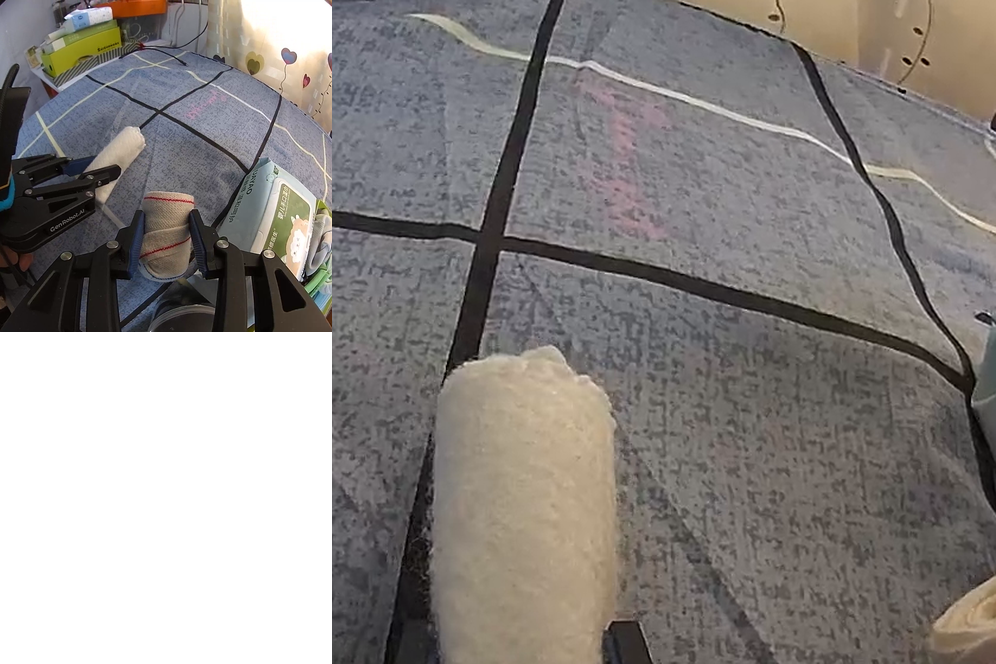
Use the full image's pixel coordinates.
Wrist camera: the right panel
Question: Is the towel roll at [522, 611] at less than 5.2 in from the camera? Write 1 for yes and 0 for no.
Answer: 1

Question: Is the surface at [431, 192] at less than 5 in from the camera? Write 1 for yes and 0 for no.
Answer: 0

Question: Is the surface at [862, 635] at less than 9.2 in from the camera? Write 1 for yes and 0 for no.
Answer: 1

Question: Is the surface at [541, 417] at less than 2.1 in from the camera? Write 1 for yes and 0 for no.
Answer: 0

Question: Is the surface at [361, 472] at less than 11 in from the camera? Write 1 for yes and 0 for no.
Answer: 1

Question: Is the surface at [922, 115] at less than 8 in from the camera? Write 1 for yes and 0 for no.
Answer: 0

